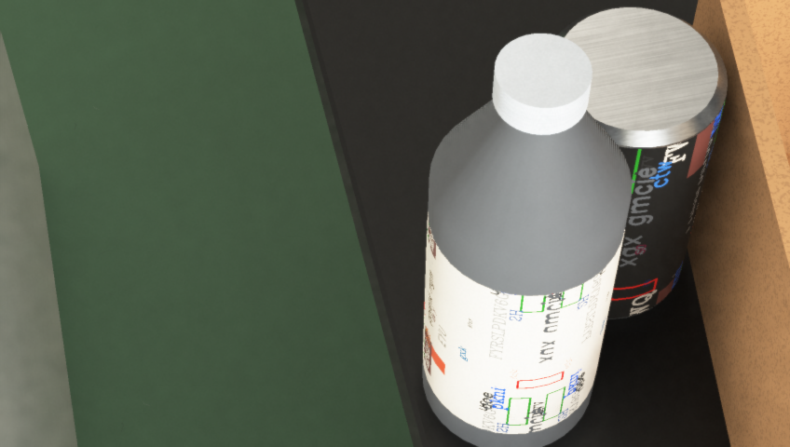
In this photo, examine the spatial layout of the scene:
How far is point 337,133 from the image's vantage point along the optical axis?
745 mm

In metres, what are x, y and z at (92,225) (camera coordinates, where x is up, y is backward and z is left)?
(-0.002, -1.466, 0.263)

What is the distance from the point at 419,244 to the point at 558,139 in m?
0.19

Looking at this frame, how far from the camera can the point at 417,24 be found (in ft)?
2.55

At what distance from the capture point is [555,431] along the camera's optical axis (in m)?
0.65

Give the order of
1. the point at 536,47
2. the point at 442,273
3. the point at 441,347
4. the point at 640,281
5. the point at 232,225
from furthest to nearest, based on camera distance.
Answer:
the point at 232,225, the point at 640,281, the point at 441,347, the point at 442,273, the point at 536,47

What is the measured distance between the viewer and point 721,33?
2.053ft

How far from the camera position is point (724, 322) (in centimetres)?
65.0

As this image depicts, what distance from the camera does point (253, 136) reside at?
1.52 meters

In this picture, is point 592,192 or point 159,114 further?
point 159,114

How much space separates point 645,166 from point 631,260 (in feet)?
0.20

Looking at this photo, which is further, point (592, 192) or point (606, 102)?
point (606, 102)

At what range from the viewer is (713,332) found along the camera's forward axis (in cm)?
67.0

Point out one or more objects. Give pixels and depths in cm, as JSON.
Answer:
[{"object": "bottle", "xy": [522, 251], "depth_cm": 54.2}]

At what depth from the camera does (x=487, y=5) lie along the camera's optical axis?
0.78 meters

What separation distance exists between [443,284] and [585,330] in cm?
5.4

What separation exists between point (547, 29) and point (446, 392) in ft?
0.70

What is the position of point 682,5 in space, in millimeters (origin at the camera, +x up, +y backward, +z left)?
(102, -785, -134)
